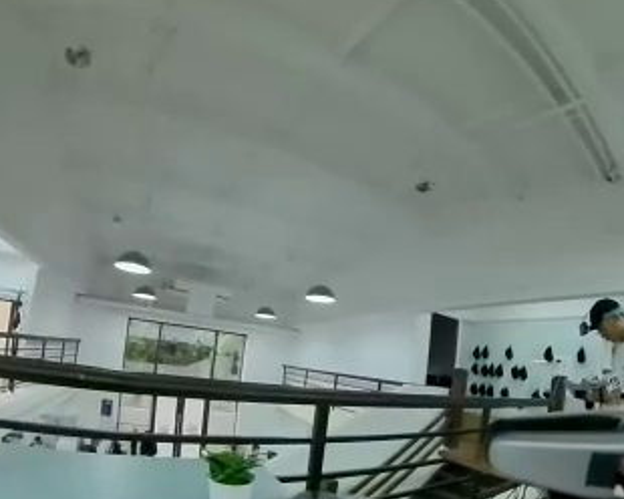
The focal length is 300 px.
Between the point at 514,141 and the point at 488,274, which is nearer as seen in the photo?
the point at 514,141

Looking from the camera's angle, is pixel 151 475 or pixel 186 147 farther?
pixel 186 147

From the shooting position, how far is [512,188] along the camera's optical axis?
11.659ft

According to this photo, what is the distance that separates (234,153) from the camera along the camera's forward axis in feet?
12.496

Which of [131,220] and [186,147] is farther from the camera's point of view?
[131,220]

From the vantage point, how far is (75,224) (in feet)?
16.097

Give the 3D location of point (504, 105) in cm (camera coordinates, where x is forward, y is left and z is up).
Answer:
(262.0, -174.2, 143.3)

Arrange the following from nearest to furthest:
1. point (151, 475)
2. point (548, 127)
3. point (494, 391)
point (151, 475)
point (548, 127)
point (494, 391)

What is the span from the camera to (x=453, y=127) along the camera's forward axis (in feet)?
9.882

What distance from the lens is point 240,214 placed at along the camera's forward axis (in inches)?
195.08

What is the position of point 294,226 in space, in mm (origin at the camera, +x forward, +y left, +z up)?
(5177, 282, 391)

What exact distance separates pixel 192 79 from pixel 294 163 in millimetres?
1523

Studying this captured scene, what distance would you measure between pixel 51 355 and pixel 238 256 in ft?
14.230

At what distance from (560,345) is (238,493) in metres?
5.522

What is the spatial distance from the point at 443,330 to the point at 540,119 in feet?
12.203

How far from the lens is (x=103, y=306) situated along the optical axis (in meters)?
6.717

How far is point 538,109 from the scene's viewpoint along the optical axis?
250.3 cm

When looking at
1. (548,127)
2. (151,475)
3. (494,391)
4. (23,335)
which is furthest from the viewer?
(494,391)

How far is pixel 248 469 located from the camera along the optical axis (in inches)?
20.46

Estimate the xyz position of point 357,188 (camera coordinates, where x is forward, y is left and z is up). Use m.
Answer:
(4.177, -0.598, 0.831)

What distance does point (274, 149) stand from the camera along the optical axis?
3.719 metres

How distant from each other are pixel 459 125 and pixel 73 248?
6.446 metres

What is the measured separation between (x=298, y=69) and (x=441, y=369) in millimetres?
4878
